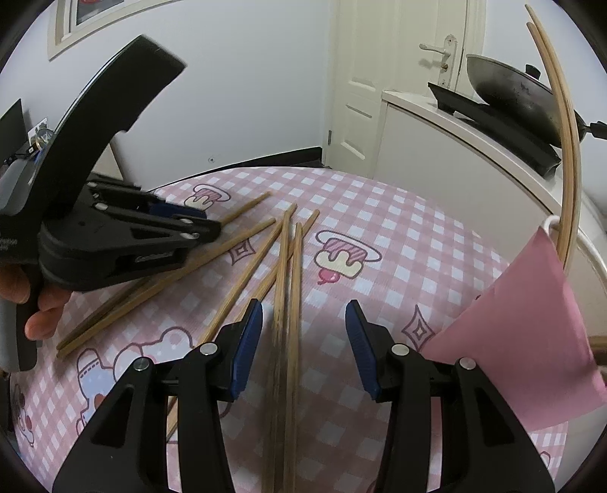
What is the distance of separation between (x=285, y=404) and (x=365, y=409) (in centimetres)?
4.5

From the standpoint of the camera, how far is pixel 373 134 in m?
1.110

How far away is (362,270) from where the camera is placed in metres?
0.168

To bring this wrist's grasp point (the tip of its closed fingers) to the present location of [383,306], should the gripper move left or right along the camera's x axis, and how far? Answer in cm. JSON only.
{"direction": "right", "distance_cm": 5.3}

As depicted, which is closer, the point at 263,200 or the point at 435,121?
the point at 263,200

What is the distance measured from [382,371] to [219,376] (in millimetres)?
54

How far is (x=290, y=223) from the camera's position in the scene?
200mm

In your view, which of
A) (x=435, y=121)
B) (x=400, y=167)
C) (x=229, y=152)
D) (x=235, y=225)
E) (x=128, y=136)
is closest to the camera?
(x=235, y=225)

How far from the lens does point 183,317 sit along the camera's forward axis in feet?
0.454

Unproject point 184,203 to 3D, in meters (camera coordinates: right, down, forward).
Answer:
(-0.123, -0.045, 0.221)

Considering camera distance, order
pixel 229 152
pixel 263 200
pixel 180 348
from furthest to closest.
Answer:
pixel 229 152, pixel 263 200, pixel 180 348

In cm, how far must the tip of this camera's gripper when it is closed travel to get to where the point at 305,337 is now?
1.8

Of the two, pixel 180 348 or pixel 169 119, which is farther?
pixel 169 119

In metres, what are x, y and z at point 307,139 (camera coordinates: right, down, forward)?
(0.031, -0.758, 1.543)

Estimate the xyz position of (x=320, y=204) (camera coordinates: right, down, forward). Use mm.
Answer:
(17, -39, 219)

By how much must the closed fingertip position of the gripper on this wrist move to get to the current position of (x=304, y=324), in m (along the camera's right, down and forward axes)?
(0.000, 0.012, 0.010)

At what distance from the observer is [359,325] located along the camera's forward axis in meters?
0.097

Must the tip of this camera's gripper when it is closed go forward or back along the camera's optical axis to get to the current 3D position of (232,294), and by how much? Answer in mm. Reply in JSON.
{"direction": "forward", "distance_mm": 19}

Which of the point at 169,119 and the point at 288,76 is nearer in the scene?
the point at 169,119

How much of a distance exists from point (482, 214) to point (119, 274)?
41.3cm

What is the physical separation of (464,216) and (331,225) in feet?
0.878

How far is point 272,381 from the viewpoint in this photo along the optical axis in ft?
0.375

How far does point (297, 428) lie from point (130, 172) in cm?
161.4

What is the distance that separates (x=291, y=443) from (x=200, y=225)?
0.504ft

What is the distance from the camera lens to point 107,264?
0.068 meters

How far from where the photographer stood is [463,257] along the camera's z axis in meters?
0.177

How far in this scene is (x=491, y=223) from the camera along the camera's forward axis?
0.876 ft
